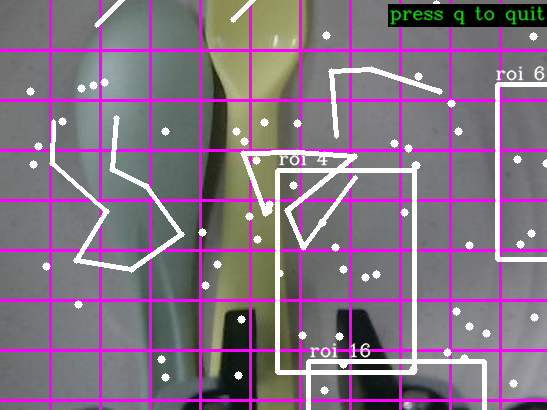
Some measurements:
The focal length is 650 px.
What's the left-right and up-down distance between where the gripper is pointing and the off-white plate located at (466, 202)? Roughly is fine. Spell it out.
four centimetres to the right and four centimetres up

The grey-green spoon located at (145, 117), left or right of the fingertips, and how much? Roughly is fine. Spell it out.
four centimetres to the left

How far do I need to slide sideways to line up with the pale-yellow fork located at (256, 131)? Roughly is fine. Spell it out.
one centimetre to the left

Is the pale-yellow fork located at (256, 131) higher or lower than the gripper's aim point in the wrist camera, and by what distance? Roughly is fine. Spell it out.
five centimetres up

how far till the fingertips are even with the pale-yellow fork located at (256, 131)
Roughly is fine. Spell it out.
one centimetre

